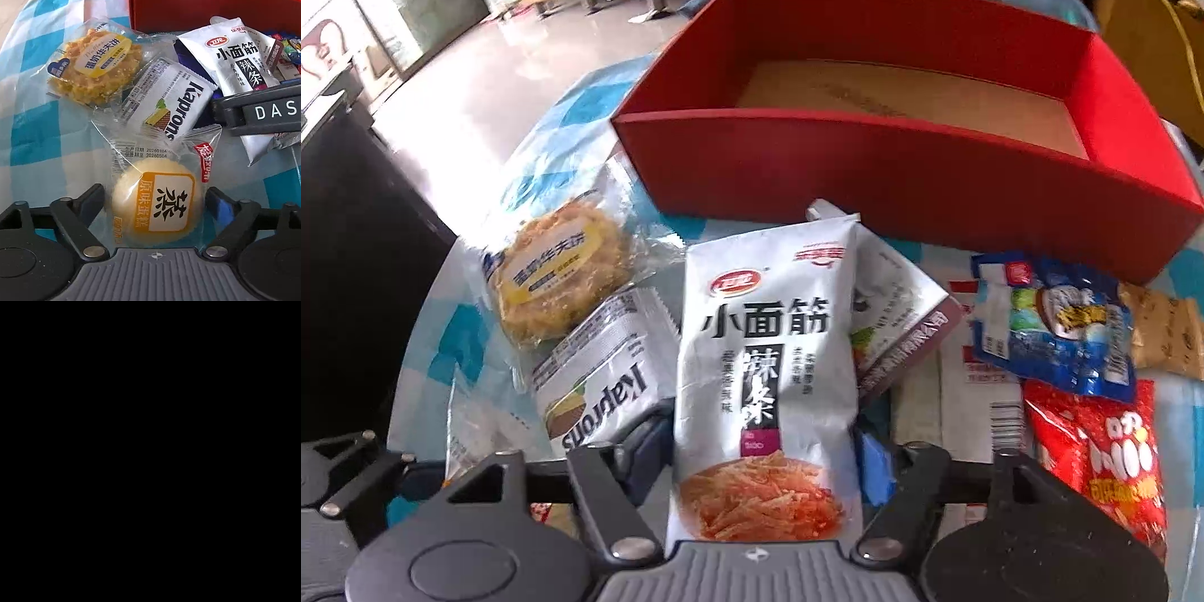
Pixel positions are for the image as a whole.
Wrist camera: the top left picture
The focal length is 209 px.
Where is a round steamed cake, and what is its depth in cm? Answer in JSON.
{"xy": [157, 202], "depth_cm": 11.1}
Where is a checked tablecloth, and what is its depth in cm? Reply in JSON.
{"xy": [26, 121], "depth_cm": 17.4}
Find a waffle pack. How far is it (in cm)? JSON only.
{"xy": [96, 66], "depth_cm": 15.9}
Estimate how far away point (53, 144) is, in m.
0.167
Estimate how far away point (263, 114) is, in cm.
10.5
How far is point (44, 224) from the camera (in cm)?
8.5
